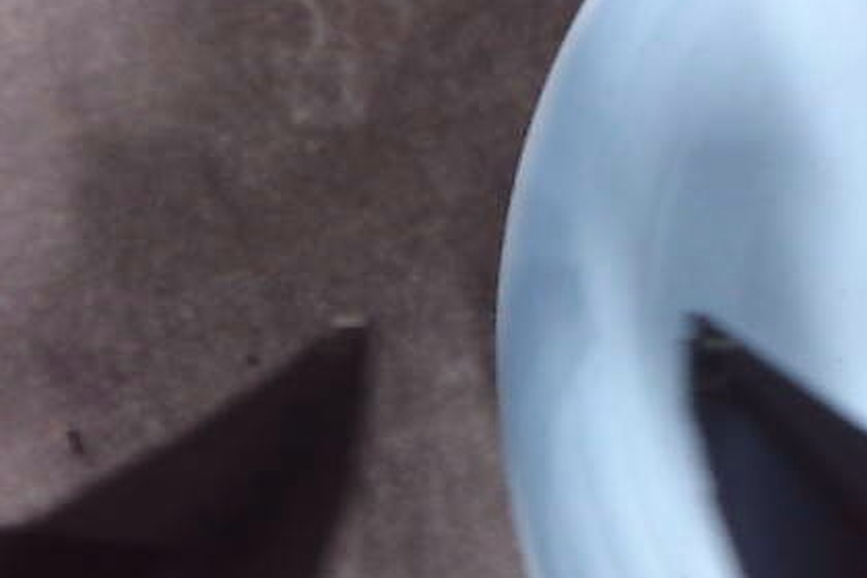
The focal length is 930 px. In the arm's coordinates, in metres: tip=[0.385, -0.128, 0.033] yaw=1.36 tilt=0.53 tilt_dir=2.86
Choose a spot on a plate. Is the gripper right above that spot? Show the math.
Plate: at (853, 116)
Where the gripper would land: (526, 346)
Gap right in the picture: about 0.057 m
Gap up in the picture: about 0.038 m
Picture right, in the arm's axes = (cos(yaw), sin(yaw)) = (cos(1.36), sin(1.36)) = (0.209, 0.978)
Picture up, in the arm's axes = (-sin(yaw), cos(yaw)) = (-0.978, 0.209)
Move = gap right * picture right + gap up * picture up = 0.057 * (0.209, 0.978) + 0.038 * (-0.978, 0.209) = (-0.025, 0.064) m
New position = tip + move = (0.385, -0.128) + (-0.025, 0.064) = (0.360, -0.064) m
Length of the move = sqrt((-0.025)^2 + 0.064^2) = 0.069 m
Lined up (within 0.02 m)? 0.069 >= 0.02, so no
